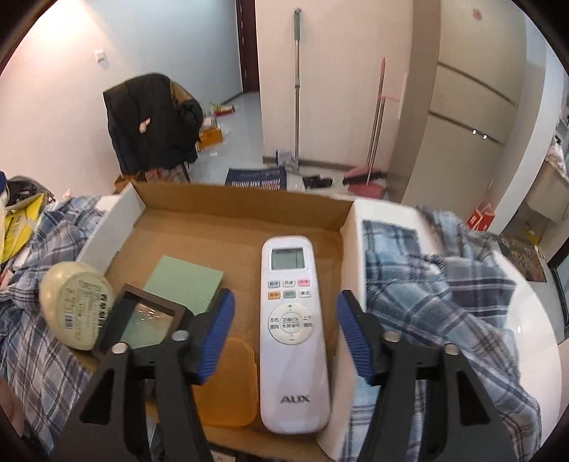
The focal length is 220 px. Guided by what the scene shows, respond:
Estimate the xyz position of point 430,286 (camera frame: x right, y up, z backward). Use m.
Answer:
(0.122, -0.041, -0.149)

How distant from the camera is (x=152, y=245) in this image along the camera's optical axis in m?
0.197

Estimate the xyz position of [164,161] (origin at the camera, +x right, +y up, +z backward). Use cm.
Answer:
(-76.4, 48.9, -119.4)

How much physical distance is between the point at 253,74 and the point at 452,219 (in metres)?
4.295

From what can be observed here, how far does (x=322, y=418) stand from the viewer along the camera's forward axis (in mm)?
92

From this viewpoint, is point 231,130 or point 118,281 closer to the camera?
point 118,281

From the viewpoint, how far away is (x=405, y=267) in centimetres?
16.4

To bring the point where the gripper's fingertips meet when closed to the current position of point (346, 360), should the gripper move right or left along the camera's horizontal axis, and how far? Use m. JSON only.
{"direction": "right", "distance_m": 0.035}

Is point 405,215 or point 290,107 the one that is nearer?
point 405,215

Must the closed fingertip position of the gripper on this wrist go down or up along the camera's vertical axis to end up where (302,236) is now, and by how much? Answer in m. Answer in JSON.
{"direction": "up", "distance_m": 0.037}

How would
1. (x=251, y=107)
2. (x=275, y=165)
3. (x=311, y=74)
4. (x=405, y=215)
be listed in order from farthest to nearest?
(x=251, y=107) > (x=275, y=165) > (x=311, y=74) > (x=405, y=215)

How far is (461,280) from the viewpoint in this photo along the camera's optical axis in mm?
149

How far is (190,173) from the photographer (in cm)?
165.0

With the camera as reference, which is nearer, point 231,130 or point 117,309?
point 117,309

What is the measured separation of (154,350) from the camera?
0.217 feet

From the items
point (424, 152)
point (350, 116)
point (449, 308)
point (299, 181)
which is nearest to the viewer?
point (449, 308)

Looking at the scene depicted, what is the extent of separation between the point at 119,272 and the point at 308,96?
1420 mm

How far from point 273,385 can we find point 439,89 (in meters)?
1.102

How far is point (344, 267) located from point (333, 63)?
1.368 m

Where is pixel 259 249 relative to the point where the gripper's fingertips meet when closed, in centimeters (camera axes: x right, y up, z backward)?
(-2.2, 2.6, -6.2)

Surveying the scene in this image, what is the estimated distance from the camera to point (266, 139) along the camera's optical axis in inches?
60.19

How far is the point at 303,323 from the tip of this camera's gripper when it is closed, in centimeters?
2.2

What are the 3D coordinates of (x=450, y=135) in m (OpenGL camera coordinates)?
(0.789, 0.480, -0.722)

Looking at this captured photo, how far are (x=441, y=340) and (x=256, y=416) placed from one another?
0.430 ft

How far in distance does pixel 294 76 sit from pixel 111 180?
168.7 centimetres

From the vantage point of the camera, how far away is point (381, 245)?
0.193 meters

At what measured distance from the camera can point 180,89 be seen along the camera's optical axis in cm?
96.5
